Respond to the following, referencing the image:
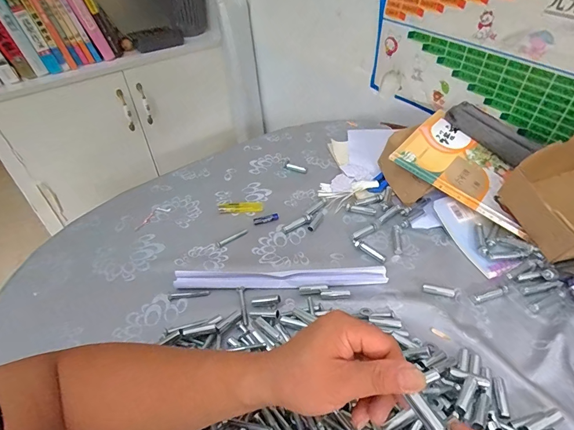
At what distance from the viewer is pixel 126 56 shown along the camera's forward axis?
1055 millimetres

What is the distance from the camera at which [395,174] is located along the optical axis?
61.7cm

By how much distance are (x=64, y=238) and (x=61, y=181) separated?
788 mm

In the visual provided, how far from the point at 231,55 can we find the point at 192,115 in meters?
0.257

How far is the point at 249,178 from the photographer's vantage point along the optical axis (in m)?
0.679

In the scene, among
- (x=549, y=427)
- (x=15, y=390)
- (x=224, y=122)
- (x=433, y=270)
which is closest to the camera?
(x=15, y=390)

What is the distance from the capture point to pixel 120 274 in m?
0.511

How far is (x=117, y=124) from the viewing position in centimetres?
112.6

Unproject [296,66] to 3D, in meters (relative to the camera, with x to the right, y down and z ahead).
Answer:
(0.035, -0.544, 1.273)

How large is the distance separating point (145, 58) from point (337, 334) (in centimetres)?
109.2

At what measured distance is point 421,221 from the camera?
0.570 m

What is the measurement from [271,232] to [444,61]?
0.487 metres

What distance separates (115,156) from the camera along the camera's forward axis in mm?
1216

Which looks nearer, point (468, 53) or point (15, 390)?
point (15, 390)

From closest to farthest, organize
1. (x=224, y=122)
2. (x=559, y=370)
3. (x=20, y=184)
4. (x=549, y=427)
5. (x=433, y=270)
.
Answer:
(x=549, y=427) < (x=559, y=370) < (x=433, y=270) < (x=20, y=184) < (x=224, y=122)

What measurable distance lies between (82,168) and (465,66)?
1193mm

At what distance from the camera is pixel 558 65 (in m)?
0.543

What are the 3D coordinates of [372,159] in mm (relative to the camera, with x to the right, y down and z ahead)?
(169, -110, 689)

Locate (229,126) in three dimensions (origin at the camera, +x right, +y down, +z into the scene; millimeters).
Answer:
(-222, -344, 1353)

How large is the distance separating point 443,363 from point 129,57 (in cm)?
113.1

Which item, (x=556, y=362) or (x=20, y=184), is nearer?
(x=556, y=362)

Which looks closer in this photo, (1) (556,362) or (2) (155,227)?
(1) (556,362)

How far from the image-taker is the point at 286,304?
0.467m
